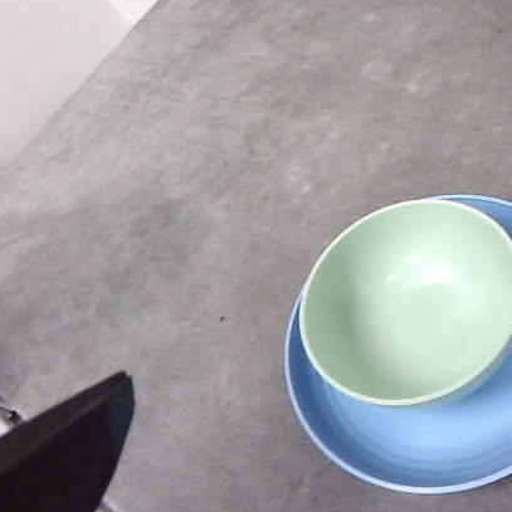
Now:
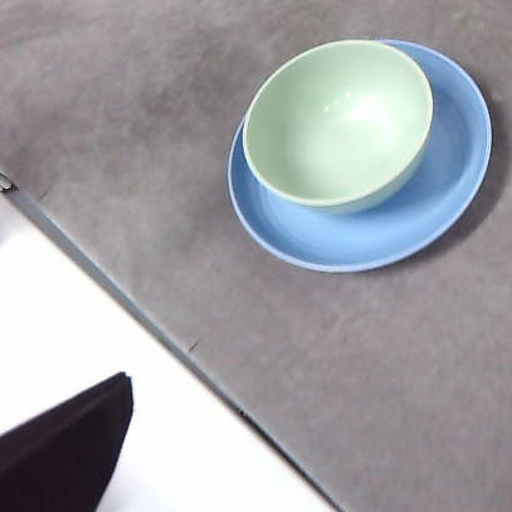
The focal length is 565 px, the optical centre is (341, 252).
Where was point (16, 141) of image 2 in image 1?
out of view
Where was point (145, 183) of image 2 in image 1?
[108, 361]
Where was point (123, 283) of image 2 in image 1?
hidden
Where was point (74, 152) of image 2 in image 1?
[44, 343]
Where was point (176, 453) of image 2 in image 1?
out of view
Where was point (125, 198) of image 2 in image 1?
[89, 380]
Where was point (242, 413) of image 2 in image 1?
out of view
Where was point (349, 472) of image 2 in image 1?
out of view
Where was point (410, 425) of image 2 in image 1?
out of view
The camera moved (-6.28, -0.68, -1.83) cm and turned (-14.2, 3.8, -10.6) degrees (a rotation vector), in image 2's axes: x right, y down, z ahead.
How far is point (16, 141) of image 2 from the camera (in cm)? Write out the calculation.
Match in image 1: out of view, so can't triangulate
Estimated depth ≈ 54.9 cm
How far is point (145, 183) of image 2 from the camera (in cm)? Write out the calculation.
Match in image 1: (108, 361)
Lens distortion: small
Without the rotation = (108, 361) rotated by (14.2, -3.8, 10.6) degrees = (61, 172)
Parallax in x = 61 − 145 = -84 px
Pixels from centre = 61 − 341 = -280 px
Depth = (focal length × move right − pixels from centre × move ahead) / parallax = (565 × (-6.28) − (-280) × (-1.83)) / (-84) = (-3548.2 − 512.4) / (-84) = -4060.6 / (-84) = 48.3 cm
